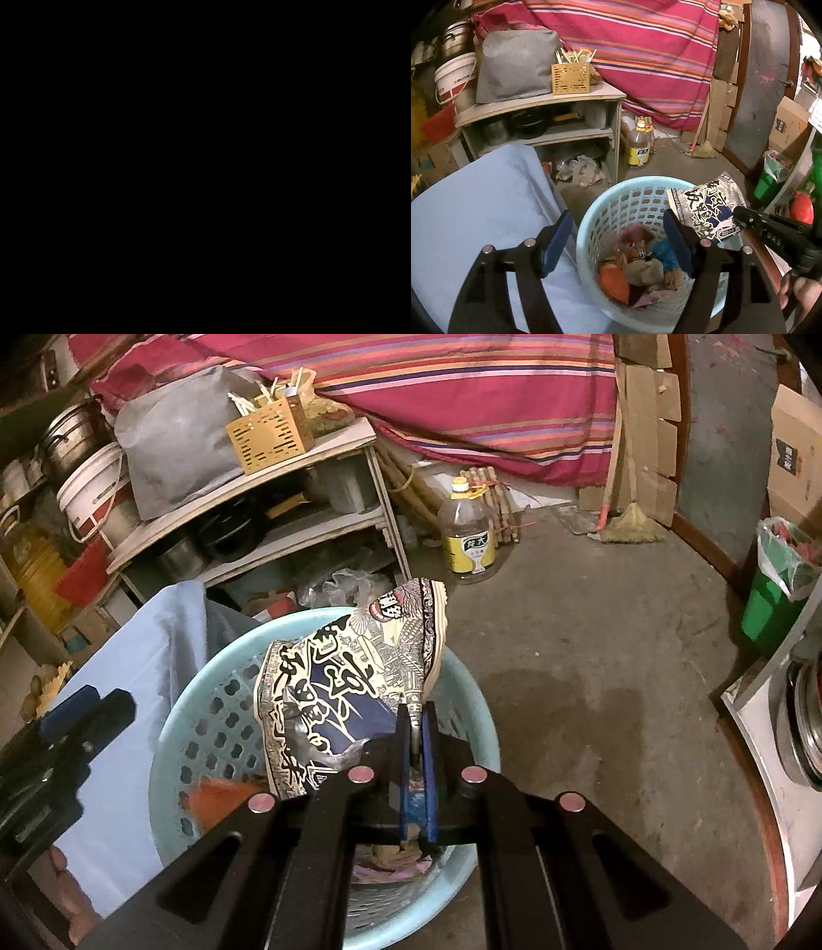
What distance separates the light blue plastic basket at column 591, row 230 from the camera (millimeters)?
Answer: Approx. 204 mm
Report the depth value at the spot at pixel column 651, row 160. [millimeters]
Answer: Approx. 1204 mm
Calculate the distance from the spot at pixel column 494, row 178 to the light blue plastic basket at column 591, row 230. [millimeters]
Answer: Approx. 247 mm
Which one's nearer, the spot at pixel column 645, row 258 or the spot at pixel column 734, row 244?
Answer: The spot at pixel column 734, row 244
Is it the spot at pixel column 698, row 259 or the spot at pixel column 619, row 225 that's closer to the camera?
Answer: The spot at pixel column 698, row 259
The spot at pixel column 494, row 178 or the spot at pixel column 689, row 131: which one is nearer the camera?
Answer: The spot at pixel column 494, row 178
